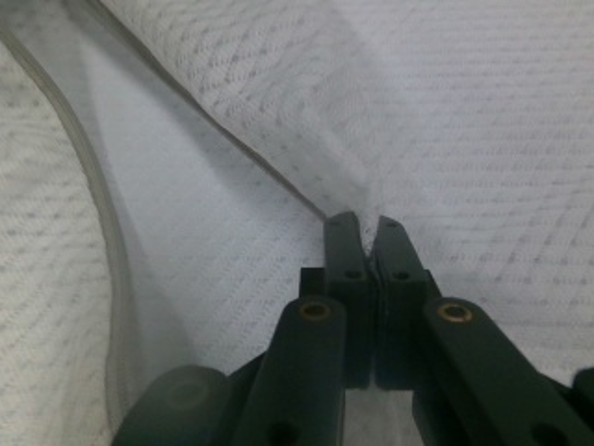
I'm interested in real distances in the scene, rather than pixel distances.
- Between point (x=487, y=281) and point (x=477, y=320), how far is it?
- 6.2cm.
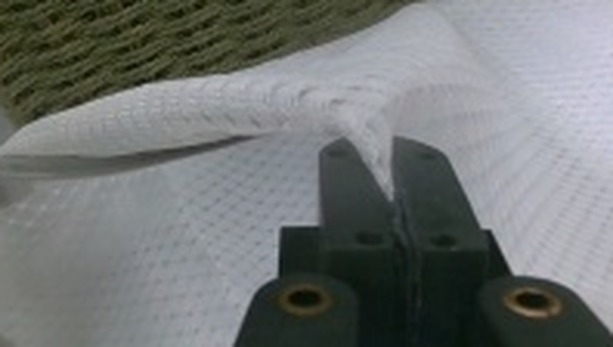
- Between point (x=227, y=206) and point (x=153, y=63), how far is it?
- 7.8cm.
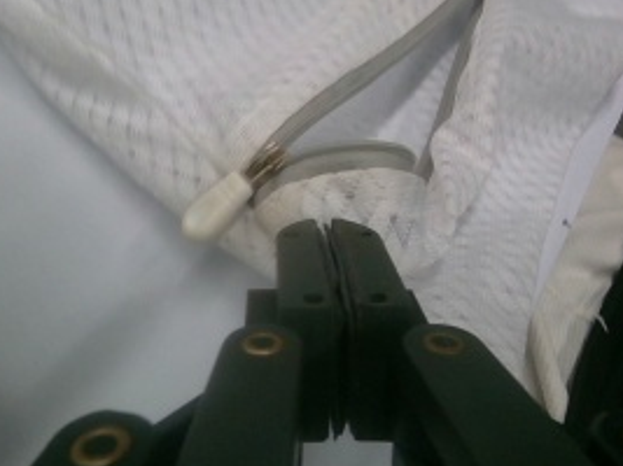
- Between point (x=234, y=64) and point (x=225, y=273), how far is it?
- 7.2cm.
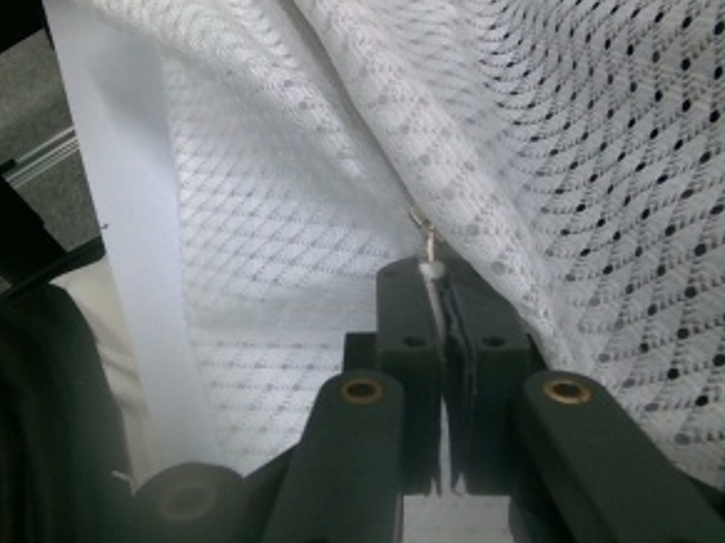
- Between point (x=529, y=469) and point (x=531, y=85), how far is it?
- 12.4cm.
